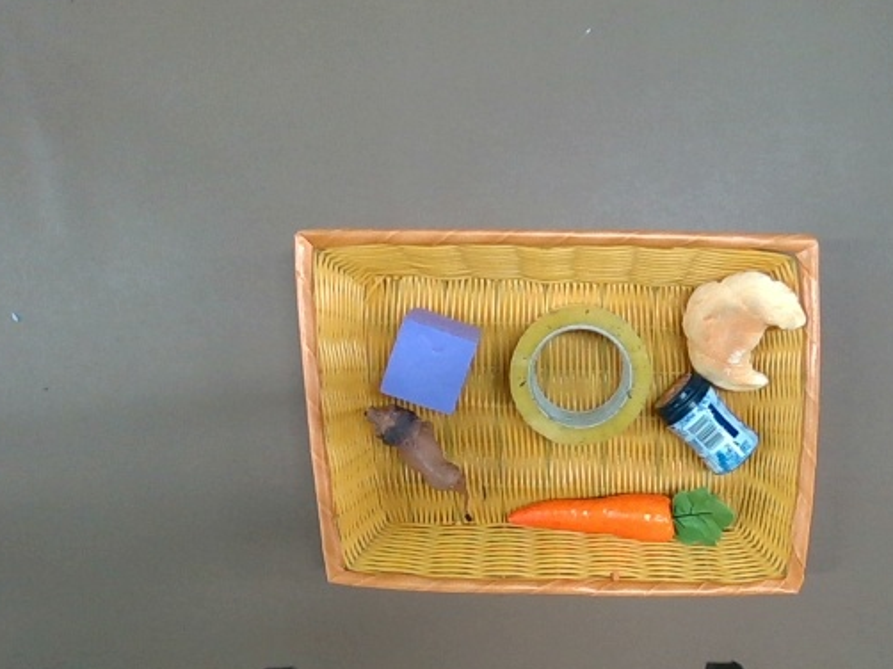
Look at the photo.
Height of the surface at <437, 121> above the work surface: 0.0 cm
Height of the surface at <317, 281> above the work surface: 6.3 cm
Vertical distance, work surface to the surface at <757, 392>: 2.6 cm
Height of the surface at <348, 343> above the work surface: 3.1 cm
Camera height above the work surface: 58.8 cm
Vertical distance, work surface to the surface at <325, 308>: 5.5 cm
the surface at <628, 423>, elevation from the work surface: 2.8 cm
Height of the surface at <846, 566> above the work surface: 0.0 cm
